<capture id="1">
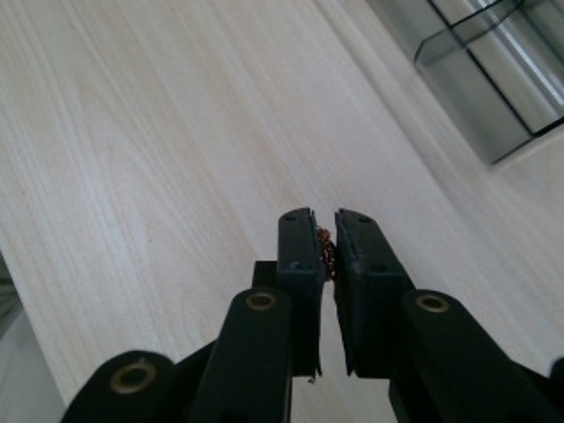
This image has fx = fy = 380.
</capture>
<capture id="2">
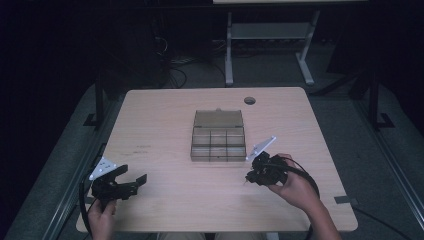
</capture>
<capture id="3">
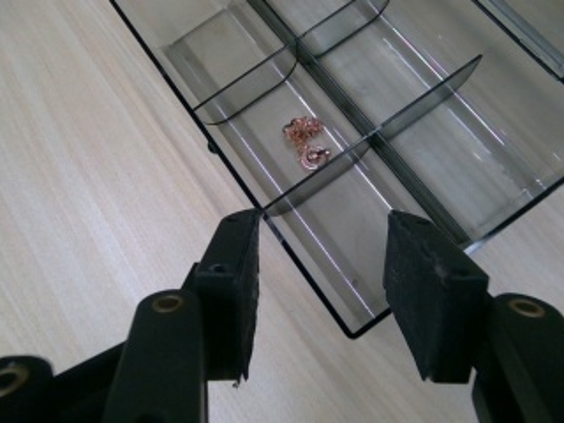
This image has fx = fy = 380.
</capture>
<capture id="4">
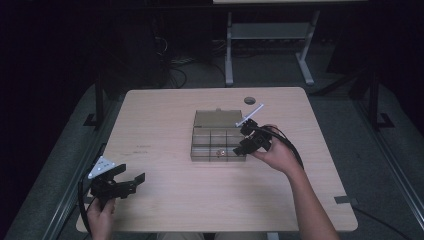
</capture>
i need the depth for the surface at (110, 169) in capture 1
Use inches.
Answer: 7.5 in
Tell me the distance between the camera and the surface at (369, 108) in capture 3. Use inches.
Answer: 7.7 in
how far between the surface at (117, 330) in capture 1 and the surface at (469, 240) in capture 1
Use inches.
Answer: 6.5 in
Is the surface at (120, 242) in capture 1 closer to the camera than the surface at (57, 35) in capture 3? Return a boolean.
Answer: true
